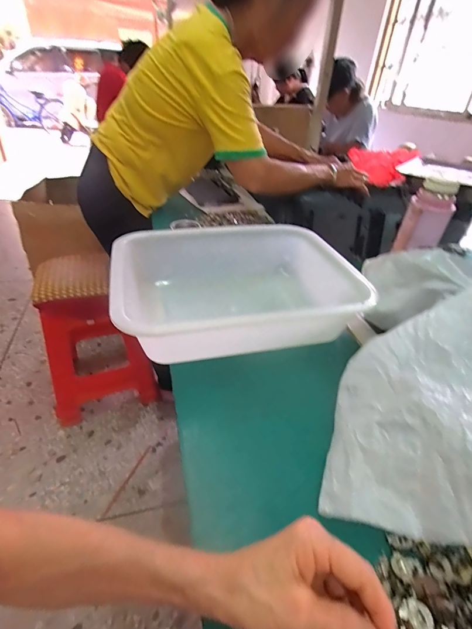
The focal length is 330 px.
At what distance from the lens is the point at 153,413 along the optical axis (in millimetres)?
1314

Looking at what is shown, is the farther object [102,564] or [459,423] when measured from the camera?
[459,423]

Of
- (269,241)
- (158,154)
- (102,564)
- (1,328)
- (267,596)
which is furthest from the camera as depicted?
(1,328)

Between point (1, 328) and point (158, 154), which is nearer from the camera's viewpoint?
point (158, 154)

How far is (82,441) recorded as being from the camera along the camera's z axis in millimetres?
1202

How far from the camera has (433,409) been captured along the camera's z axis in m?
0.297

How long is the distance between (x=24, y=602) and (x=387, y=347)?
0.411 metres

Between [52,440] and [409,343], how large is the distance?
1.275m

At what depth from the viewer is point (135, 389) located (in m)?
1.318

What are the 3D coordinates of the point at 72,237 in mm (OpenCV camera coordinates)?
(-631, -298, 1259)

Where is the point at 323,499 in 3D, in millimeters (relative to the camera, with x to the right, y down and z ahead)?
(84, 177, 312)

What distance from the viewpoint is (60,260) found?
1208 millimetres

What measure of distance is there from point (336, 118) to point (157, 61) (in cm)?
169.8

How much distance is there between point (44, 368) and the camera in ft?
4.853

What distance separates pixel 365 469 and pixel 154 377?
1113 mm

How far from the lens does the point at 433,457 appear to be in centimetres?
28.4

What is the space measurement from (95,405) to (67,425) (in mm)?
126

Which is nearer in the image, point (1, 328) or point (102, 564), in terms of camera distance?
point (102, 564)

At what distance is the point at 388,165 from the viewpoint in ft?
4.324

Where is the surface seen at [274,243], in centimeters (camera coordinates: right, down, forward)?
(7.7, -14.1, 64.5)

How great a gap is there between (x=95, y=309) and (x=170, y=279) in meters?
0.515

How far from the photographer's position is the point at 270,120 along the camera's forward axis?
1.604 m

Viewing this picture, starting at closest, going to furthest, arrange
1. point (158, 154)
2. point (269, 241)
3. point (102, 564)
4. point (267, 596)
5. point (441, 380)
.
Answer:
1. point (267, 596)
2. point (102, 564)
3. point (441, 380)
4. point (269, 241)
5. point (158, 154)
